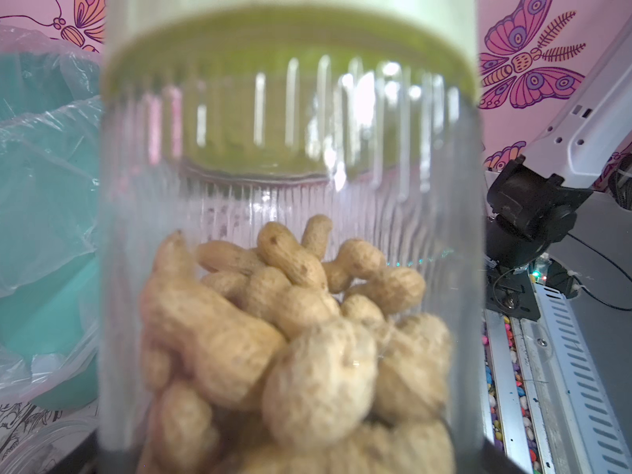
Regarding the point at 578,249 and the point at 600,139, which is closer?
the point at 600,139

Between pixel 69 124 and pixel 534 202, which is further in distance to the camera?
pixel 534 202

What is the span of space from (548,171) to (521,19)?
1.255ft

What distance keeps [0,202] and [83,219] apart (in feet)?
0.148

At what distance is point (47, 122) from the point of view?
0.131 meters

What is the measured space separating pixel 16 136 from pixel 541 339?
1.765ft

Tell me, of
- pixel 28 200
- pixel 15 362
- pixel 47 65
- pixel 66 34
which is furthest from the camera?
pixel 66 34

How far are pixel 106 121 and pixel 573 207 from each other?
47.6 centimetres

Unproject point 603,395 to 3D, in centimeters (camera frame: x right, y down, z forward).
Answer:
(31.9, 16.6, 34.0)

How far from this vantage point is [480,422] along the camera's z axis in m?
0.302

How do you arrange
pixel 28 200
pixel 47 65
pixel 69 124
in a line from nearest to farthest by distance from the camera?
pixel 28 200 → pixel 69 124 → pixel 47 65

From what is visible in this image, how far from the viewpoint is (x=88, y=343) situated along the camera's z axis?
192mm

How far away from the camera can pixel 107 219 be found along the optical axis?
6.80 inches

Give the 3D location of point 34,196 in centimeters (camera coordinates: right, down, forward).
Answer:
(-14.6, -2.0, 12.3)

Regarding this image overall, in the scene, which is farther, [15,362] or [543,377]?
[543,377]

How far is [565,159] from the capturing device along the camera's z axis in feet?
1.050

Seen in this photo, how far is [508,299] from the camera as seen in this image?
402 mm

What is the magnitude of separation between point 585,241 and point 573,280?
0.114 meters

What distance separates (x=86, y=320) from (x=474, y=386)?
0.393 metres

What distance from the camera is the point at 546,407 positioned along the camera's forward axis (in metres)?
0.323

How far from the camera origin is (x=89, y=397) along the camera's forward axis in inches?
10.03

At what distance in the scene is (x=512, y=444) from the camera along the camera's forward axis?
0.963 feet

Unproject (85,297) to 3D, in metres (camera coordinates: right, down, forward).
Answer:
(-0.176, 0.043, 0.185)
